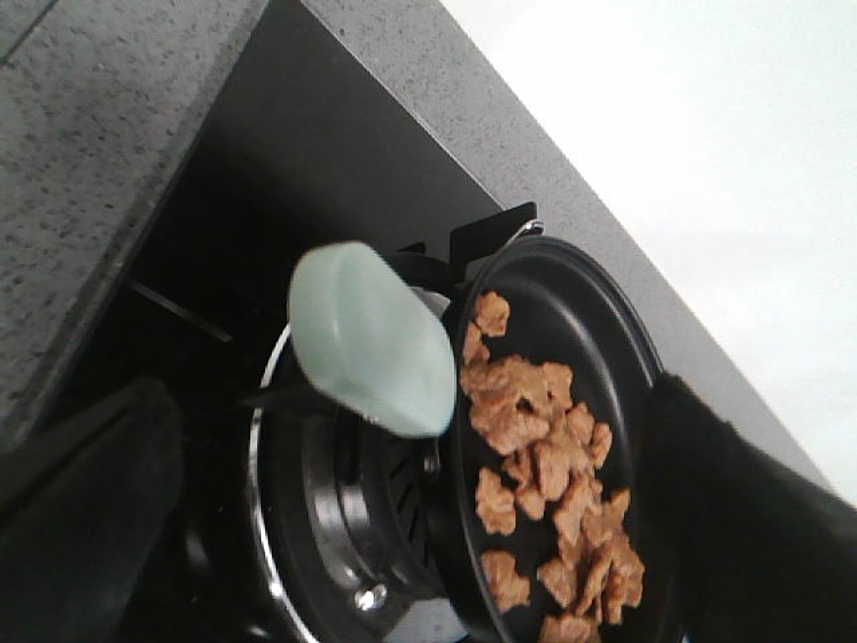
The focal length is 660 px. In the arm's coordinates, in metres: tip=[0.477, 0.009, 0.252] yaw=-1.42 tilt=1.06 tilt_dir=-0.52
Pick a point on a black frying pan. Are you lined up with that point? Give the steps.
Black frying pan: pixel (572, 318)
Spot straight below the gripper: (88, 509)
Gap right in the image ≈ 0.163 m
Gap up in the image ≈ 0.093 m
Image right, in the arm's axes = (cos(yaw), sin(yaw)) = (cos(-1.42), sin(-1.42)) = (0.150, -0.989)
Image up, in the arm's axes = (-sin(yaw), cos(yaw)) = (0.989, 0.150)
Move = gap right * image right + gap up * image up = 0.163 * (0.150, -0.989) + 0.093 * (0.989, 0.150) = (0.116, -0.147) m
New position = tip + move = (0.477, 0.009) + (0.116, -0.147) = (0.593, -0.138) m
Distance to move = sqrt(0.116^2 + (-0.147)^2) = 0.187 m
Lined up (within 0.02 m)? 0.187 >= 0.02, so no
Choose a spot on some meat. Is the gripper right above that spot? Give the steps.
Meat: pixel (510, 588)
Spot straight below the gripper: (88, 509)
Gap right in the image ≈ 0.110 m
Gap up in the image ≈ -0.019 m
Image right, in the arm's axes = (cos(yaw), sin(yaw)) = (cos(-1.42), sin(-1.42)) = (0.150, -0.989)
Image up, in the arm's axes = (-sin(yaw), cos(yaw)) = (0.989, 0.150)
Move = gap right * image right + gap up * image up = 0.110 * (0.150, -0.989) + (-0.019) * (0.989, 0.150) = (-0.002, -0.112) m
New position = tip + move = (0.477, 0.009) + (-0.002, -0.112) = (0.475, -0.103) m
Distance to move = sqrt((-0.002)^2 + (-0.112)^2) = 0.112 m
Lined up (within 0.02 m)? 0.112 >= 0.02, so no
